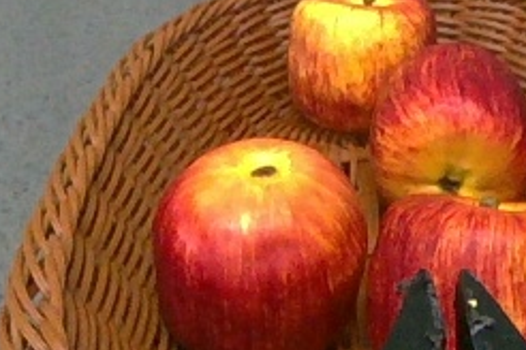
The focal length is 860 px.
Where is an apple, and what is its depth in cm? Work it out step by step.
Location: (264, 252)
Edge pixels: (155, 260), (364, 260)
Size in the image = 364 − 155 = 209 px
True size ≈ 6.4 cm
Depth = focal length × true size / size in the image = 860 × 6.4 / 209 = 26.3 cm
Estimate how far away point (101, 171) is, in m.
0.296
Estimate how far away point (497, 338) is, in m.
0.084
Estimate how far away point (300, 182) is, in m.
0.261
